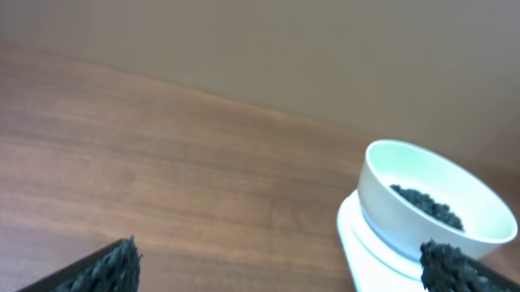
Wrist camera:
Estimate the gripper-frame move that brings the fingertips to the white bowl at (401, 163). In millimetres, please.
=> 150 millimeters to the right, 122 millimeters down, 284 millimeters forward
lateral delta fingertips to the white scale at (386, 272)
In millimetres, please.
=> 100 millimeters to the right
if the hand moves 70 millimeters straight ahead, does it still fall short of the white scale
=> yes
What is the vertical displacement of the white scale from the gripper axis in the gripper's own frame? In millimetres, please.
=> 174 millimeters down
